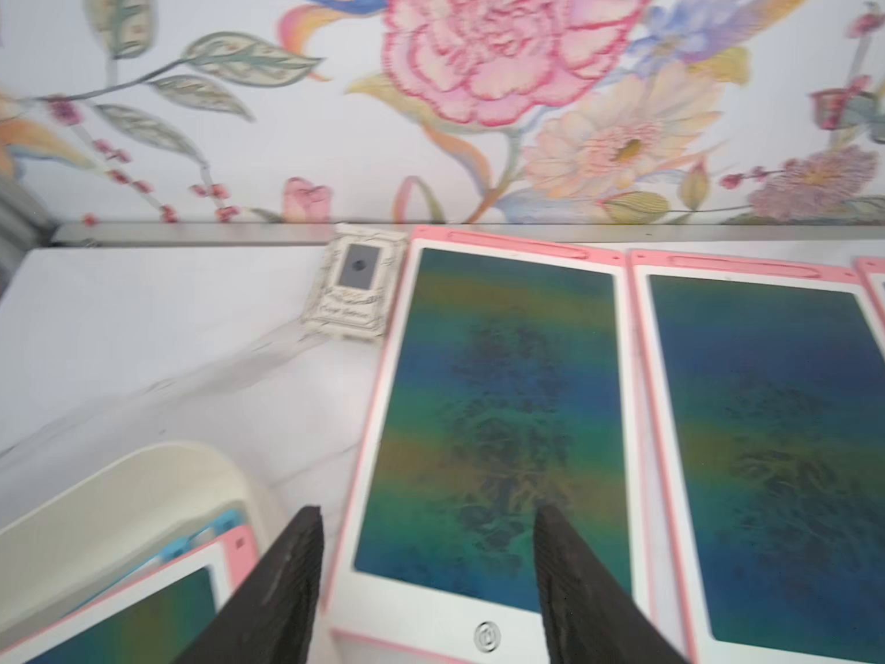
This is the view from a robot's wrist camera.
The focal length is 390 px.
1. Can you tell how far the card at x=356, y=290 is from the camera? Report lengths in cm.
30.8 centimetres
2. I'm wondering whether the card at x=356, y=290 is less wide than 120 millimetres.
Yes
